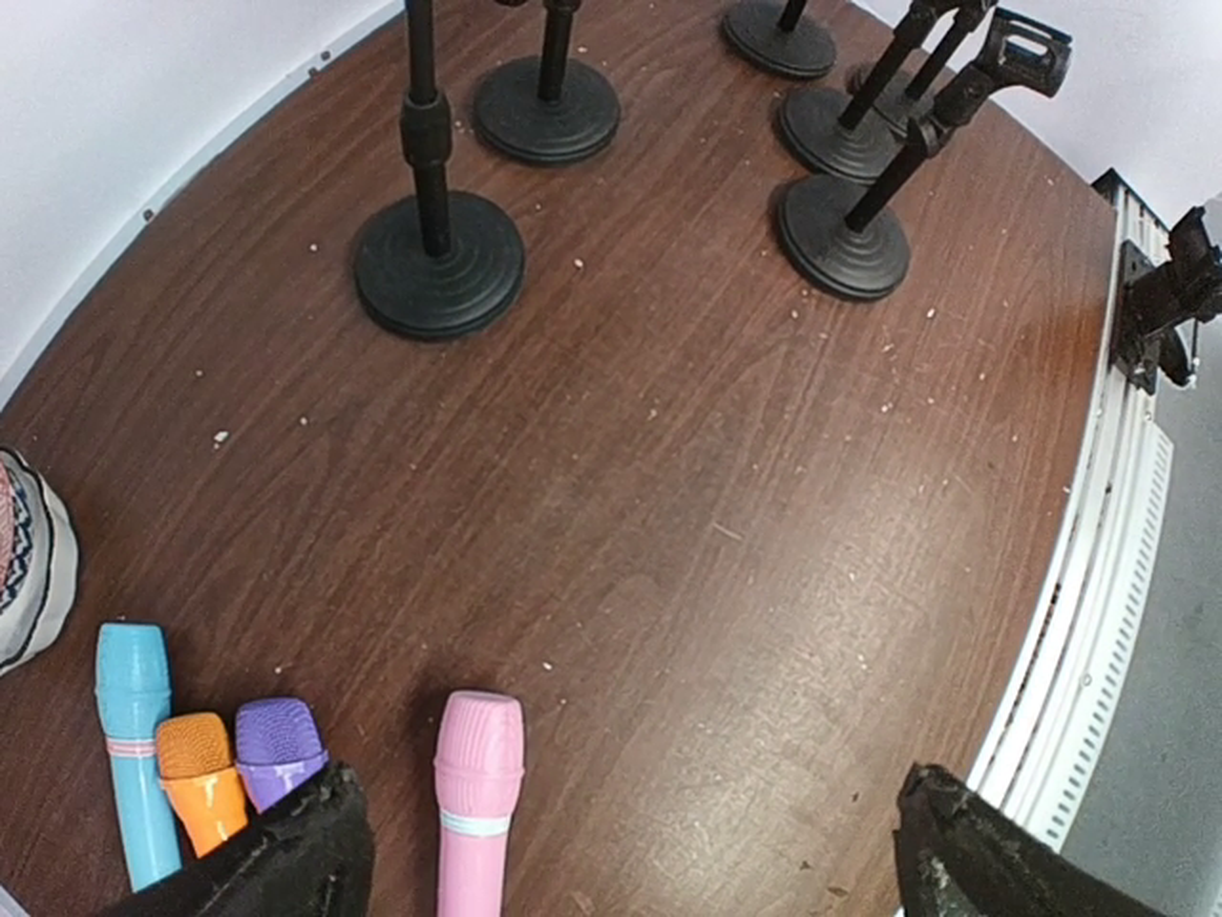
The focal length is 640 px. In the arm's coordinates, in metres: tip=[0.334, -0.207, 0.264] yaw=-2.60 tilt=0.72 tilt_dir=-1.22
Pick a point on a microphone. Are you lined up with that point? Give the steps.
Microphone: at (201, 782)
Going straight down, the gripper lands at: (558, 704)
Error right in the picture ~ -0.183 m
Error up in the picture ~ -0.052 m
Picture right, in the arm's axes = (cos(yaw), sin(yaw)) = (cos(-2.60), sin(-2.60)) = (-0.857, -0.516)
Picture up, in the arm's axes = (-sin(yaw), cos(yaw)) = (0.516, -0.857)
Move = error right * picture right + error up * picture up = -0.183 * (-0.857, -0.516) + (-0.052) * (0.516, -0.857) = (0.130, 0.139) m
New position = tip + move = (0.334, -0.207) + (0.130, 0.139) = (0.464, -0.068) m
Distance to move = sqrt(0.130**2 + 0.139**2) = 0.190 m
Lined up (within 0.02 m)? 0.190 >= 0.02, so no
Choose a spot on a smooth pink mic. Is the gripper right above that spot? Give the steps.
Smooth pink mic: at (482, 744)
Going straight down, the gripper lands at: (558, 704)
Error right in the picture ~ -0.039 m
Error up in the picture ~ -0.018 m
Picture right, in the arm's axes = (cos(yaw), sin(yaw)) = (cos(-2.60), sin(-2.60)) = (-0.857, -0.516)
Picture up, in the arm's axes = (-sin(yaw), cos(yaw)) = (0.516, -0.857)
Move = error right * picture right + error up * picture up = -0.039 * (-0.857, -0.516) + (-0.018) * (0.516, -0.857) = (0.024, 0.036) m
New position = tip + move = (0.334, -0.207) + (0.024, 0.036) = (0.358, -0.171) m
Distance to move = sqrt(0.024**2 + 0.036**2) = 0.043 m
Lined up (within 0.02 m)? 0.043 >= 0.02, so no
